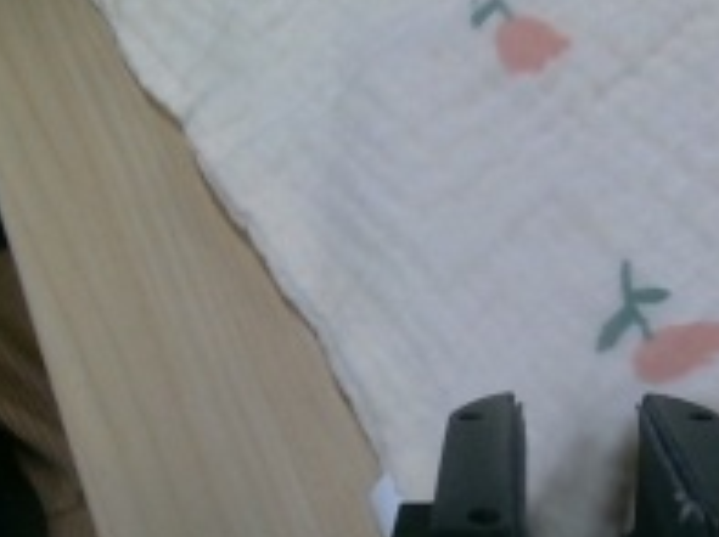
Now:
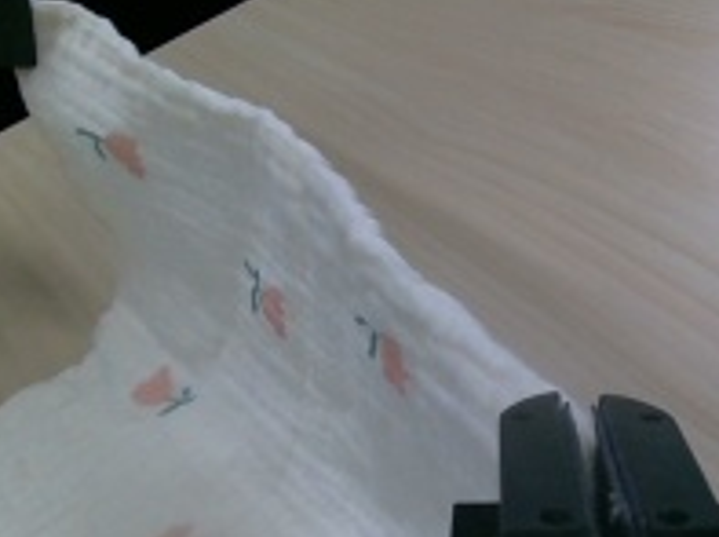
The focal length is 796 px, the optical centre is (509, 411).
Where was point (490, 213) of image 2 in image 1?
out of view
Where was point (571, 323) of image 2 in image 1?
out of view
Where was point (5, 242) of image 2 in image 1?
out of view
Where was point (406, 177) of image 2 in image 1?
out of view
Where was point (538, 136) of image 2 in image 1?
out of view
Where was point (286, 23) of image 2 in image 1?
out of view
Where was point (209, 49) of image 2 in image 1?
out of view
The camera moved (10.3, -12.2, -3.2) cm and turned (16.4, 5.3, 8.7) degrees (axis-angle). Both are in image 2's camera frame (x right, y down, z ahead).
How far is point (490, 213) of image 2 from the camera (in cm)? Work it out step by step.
Match in image 1: out of view, so can't triangulate
Depth by eye: about 32.9 cm
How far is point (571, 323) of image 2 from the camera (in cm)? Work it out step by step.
Match in image 1: out of view, so can't triangulate
Depth by eye: about 27.8 cm
